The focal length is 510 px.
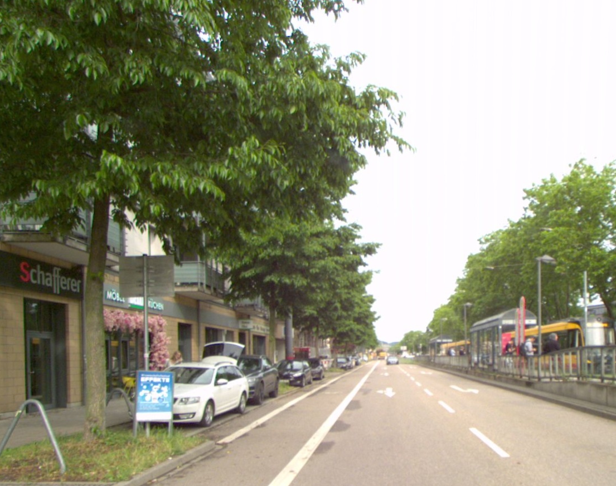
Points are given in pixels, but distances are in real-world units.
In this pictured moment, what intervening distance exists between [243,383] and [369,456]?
7.18 meters

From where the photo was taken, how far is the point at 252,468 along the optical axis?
7571 millimetres

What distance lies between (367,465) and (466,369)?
85.4ft

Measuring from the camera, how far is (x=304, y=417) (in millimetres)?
13790

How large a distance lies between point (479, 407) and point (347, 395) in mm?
7474

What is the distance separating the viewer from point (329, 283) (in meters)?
23.5

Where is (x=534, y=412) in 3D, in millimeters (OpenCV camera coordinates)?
(5952, 4317, 12042)

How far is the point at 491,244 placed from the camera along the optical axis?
57.9 metres

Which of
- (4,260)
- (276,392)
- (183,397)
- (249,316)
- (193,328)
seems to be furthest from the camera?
(249,316)

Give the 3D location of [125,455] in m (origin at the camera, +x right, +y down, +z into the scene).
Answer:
(-2.74, 3.20, 7.63)

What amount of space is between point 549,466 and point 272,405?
12.6m

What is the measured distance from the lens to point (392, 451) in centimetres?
816

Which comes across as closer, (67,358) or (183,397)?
(183,397)

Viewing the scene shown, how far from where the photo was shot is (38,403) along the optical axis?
15859 millimetres

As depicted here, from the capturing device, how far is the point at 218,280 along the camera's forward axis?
24350 mm

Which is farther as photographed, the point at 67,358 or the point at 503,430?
the point at 67,358

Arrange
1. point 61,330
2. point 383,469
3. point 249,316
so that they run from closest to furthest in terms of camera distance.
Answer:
point 383,469 → point 61,330 → point 249,316

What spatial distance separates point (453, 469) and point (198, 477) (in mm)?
3727

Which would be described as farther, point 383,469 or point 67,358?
point 67,358

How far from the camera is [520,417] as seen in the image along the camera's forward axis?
11.3 metres

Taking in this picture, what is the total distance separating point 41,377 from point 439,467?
13.2 meters

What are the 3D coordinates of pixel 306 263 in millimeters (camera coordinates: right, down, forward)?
(34, 888, 21277)

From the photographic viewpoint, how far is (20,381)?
1320 centimetres
